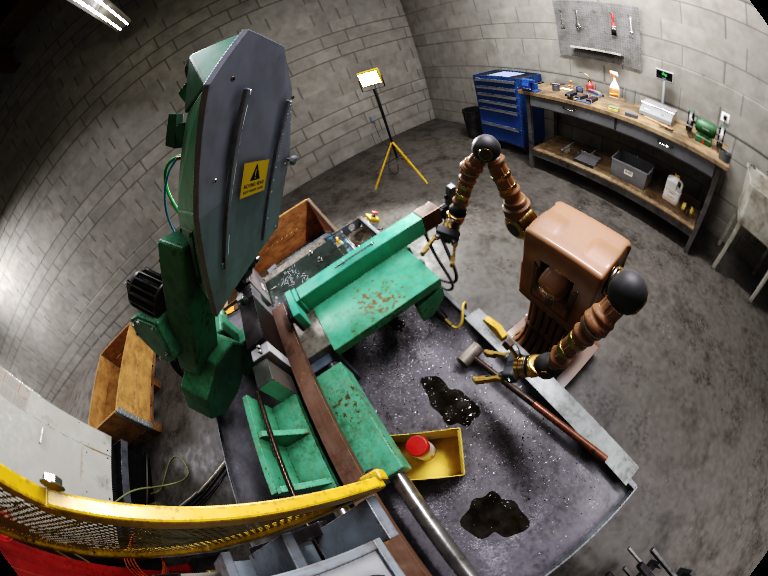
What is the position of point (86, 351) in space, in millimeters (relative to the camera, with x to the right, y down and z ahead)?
(-5788, 1235, 3132)

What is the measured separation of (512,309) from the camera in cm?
168.5

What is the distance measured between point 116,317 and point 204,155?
5.29 metres

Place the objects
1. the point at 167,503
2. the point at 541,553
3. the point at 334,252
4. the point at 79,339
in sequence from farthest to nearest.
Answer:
the point at 79,339 > the point at 167,503 > the point at 334,252 > the point at 541,553

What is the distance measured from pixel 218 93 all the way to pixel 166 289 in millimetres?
525

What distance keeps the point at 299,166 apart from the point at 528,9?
3741 mm

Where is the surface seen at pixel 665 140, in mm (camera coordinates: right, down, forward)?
(2050, -1074, 1085)

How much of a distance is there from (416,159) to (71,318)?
21.130 ft

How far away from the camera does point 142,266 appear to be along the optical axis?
10.701ft

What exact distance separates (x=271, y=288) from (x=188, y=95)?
0.93m

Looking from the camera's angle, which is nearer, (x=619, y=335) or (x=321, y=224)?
(x=619, y=335)

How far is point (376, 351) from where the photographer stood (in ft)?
3.77

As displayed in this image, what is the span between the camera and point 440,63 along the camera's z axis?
3.29 m

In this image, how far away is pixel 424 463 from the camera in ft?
2.64

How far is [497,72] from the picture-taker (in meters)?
2.48

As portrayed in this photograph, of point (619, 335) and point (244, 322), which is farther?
point (619, 335)

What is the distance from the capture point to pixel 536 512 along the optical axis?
1.900 ft

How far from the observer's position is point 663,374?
1020mm

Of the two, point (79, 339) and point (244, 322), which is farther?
point (79, 339)

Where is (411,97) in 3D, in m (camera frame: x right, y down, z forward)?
(0.464, -3.212, 3.965)

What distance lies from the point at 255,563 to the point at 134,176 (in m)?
4.39

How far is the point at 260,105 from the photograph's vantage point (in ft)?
1.76

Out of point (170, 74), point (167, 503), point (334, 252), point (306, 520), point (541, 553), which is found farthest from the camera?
point (170, 74)
